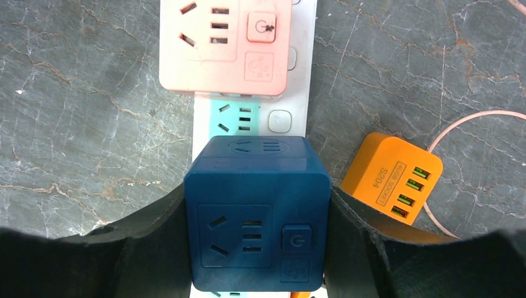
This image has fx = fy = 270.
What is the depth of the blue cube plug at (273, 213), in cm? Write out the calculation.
Actual size ≈ 5.7 cm
Opposite edges: (187, 213), (327, 213)
Size in the image = 327 − 187 = 140 px
Depth = focal length × actual size ÷ size in the image = 270 × 5.7 ÷ 140 = 11.0 cm
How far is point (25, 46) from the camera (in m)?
0.21
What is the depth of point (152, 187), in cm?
22.3
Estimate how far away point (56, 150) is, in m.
0.22
